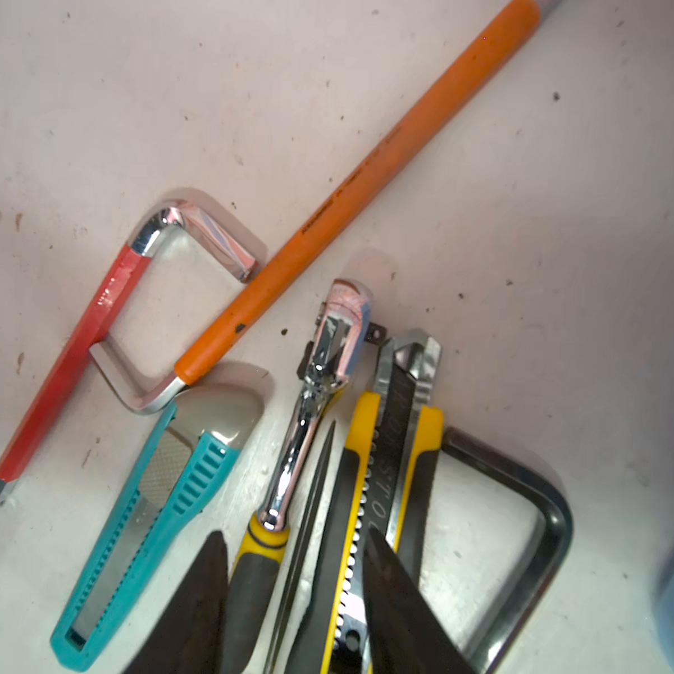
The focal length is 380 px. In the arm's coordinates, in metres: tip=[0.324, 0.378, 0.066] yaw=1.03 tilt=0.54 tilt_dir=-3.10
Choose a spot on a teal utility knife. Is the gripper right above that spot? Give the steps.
Teal utility knife: pixel (206, 422)
Where the gripper would land: (325, 476)
Error right in the picture ≈ -0.042 m
Error up in the picture ≈ 0.019 m
Picture right, in the arm's axes = (cos(yaw), sin(yaw)) = (cos(1.03), sin(1.03)) = (0.515, 0.857)
Picture up, in the arm's axes = (-sin(yaw), cos(yaw)) = (-0.857, 0.515)
Move = error right × picture right + error up × picture up = -0.042 × (0.515, 0.857) + 0.019 × (-0.857, 0.515) = (-0.038, -0.026) m
Goal = tip + move = (0.324, 0.378) + (-0.038, -0.026) = (0.286, 0.352) m
Distance to move = √((-0.038)² + (-0.026)²) = 0.046 m
Lined up (within 0.02 m)? 0.046 ≥ 0.02, so no
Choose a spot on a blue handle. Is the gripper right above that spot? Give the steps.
Blue handle: pixel (214, 457)
Where the gripper would land: (325, 476)
Error right in the picture ≈ -0.040 m
Error up in the picture ≈ 0.008 m
Picture right, in the arm's axes = (cos(yaw), sin(yaw)) = (cos(1.03), sin(1.03)) = (0.515, 0.857)
Picture up, in the arm's axes = (-sin(yaw), cos(yaw)) = (-0.857, 0.515)
Move = error right × picture right + error up × picture up = -0.040 × (0.515, 0.857) + 0.008 × (-0.857, 0.515) = (-0.027, -0.030) m
Goal = tip + move = (0.324, 0.378) + (-0.027, -0.030) = (0.297, 0.348) m
Distance to move = √((-0.027)² + (-0.030)²) = 0.040 m
Lined up (within 0.02 m)? 0.040 ≥ 0.02, so no
